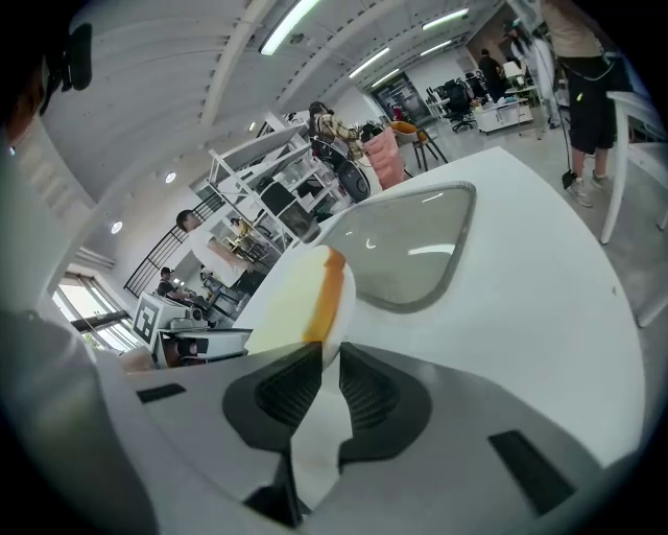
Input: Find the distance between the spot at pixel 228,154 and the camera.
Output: 150 cm
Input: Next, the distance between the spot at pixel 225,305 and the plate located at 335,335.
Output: 405 cm
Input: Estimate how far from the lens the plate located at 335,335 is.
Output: 11 cm
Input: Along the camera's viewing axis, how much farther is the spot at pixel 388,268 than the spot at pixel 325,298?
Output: 10 cm
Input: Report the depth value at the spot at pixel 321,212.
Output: 273 cm
